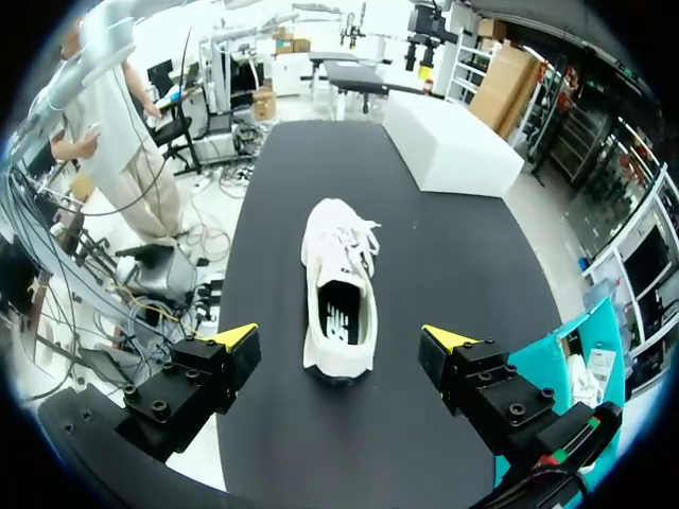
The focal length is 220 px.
camera-to-surface at (x=319, y=249) distance (cm) ... 26
the surface at (x=420, y=83) distance to camera (cm) ... 125
distance from camera to the surface at (x=438, y=164) (cm) ... 43
